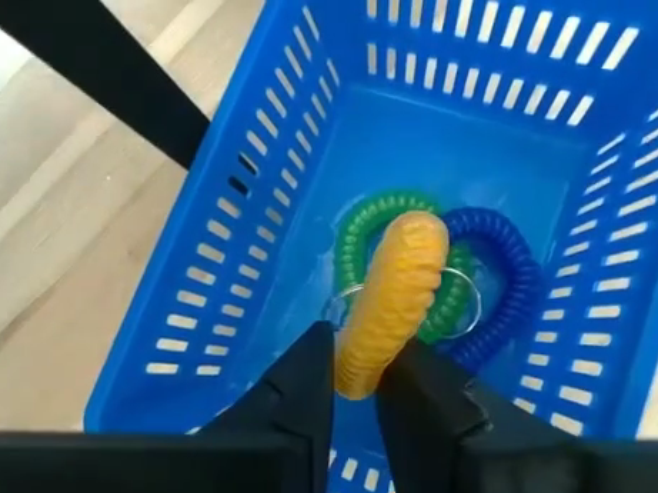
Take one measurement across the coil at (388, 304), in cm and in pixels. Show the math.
Physical size ≈ 4.1 cm
Edges: (341, 396), (435, 216)
Size in pixels = √((435 - 341)² + (396 - 216)²) = 203 px
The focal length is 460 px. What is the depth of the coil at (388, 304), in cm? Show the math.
Depth = focal length × physical size / size in pixels = 460 × 4.1 / 203 = 9.3 cm
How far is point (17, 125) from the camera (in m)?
0.21
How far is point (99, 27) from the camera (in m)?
0.09
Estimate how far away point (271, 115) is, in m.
0.14
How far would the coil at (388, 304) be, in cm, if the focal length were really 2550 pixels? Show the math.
Depth = focal length × physical size / size in pixels = 2550 × 4.1 / 203 = 51.5 cm
